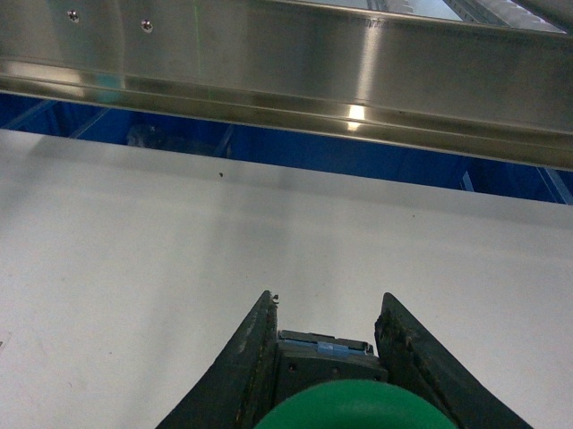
(1) Check whether point 124,187 lies at a greater depth than the spot at 354,407.
Solution: Yes.
(2) Along the viewing direction, how far away is point 296,184? (in centimeters)
Solution: 38.5
(3) I'm wondering how far point 124,187 is from the spot at 354,407. (in centimeters)
Solution: 36.1
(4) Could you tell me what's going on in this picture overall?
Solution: A pale, mostly bare surface fills most of the view, with a shiny metal bar running across the top and something blue behind it. At the bottom, two black gripper fingers stick up behind a rounded green shape.
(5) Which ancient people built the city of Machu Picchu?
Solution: The Inca
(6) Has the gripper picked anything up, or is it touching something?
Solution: Nothing that I can see
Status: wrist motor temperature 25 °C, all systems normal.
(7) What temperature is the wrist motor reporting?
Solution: The wrist motor is reporting 25 °C.
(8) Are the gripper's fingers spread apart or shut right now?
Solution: The gripper is open, with a gap between its two black fingertips.
